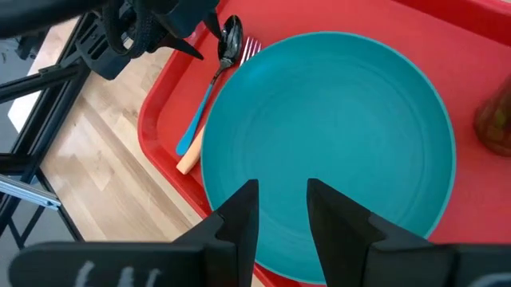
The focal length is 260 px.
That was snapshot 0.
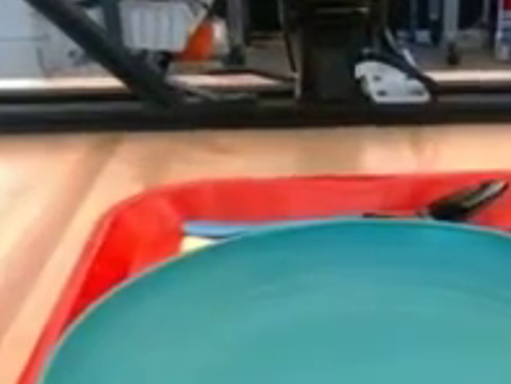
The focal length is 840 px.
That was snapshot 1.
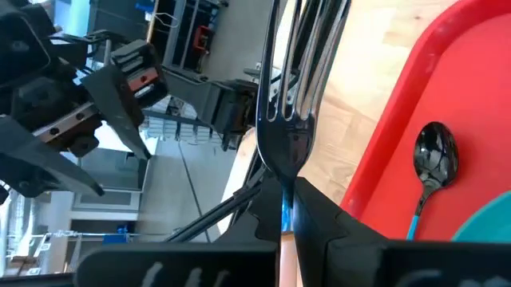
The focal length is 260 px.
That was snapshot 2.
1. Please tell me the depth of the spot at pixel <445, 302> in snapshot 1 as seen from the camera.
41.3 centimeters
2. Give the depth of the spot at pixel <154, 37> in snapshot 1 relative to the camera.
288.0 centimeters
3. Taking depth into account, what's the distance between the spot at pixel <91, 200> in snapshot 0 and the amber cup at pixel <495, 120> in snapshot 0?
55.5 centimeters
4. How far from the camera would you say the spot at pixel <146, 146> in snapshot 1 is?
71.1 centimeters
